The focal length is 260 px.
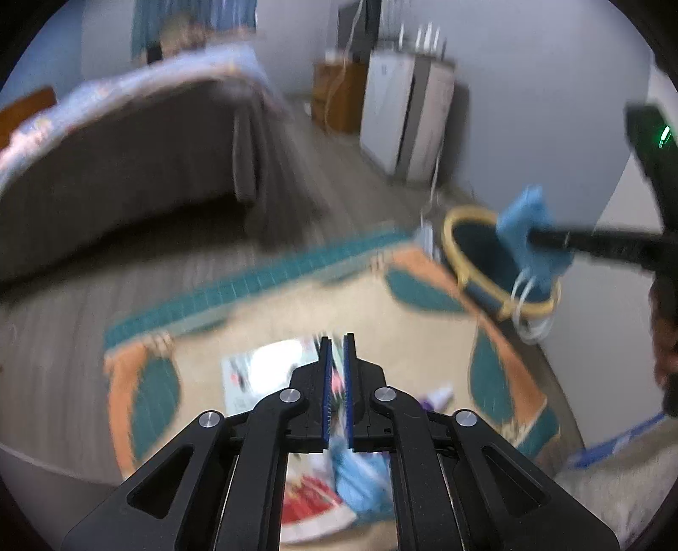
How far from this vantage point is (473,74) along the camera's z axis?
2.313 feet

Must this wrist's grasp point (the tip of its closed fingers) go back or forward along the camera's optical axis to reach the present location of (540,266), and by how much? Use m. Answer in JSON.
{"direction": "forward", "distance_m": 0.038}

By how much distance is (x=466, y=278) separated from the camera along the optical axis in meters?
0.349

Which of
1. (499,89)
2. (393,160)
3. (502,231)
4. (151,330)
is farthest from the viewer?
(393,160)

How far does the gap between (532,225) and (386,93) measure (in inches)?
40.67

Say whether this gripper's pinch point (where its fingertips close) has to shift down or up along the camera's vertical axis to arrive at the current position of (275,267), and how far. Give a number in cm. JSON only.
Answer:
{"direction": "up", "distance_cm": 5.2}

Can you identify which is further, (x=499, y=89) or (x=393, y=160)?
(x=393, y=160)

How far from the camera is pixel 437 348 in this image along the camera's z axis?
0.304 metres

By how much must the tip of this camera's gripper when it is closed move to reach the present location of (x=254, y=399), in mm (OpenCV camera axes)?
(-84, 83, 99)

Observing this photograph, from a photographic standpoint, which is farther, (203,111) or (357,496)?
(203,111)

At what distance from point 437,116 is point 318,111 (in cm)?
93.4

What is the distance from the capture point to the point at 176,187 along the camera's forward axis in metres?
0.587

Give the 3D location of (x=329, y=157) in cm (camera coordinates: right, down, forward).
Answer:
(-5.6, -62.8, 123.6)

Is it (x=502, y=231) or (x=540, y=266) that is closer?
(x=540, y=266)

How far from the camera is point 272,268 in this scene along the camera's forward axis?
0.358 metres

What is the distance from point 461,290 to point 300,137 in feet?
4.773

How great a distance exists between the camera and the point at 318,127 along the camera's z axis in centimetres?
160.3

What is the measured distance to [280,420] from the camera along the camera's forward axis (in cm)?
6.5

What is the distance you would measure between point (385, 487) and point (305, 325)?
20.9 cm

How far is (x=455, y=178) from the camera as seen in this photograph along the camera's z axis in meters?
1.023

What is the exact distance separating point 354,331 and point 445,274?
181mm

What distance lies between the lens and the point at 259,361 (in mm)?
258

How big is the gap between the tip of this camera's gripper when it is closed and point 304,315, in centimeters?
19.8

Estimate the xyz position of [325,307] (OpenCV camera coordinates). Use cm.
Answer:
(-1.8, 3.5, 33.4)

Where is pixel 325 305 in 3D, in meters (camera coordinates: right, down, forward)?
(-0.018, 0.033, 0.335)

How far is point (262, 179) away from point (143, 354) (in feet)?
1.808

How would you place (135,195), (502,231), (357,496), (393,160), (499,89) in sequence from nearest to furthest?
(357,496) < (502,231) < (135,195) < (499,89) < (393,160)
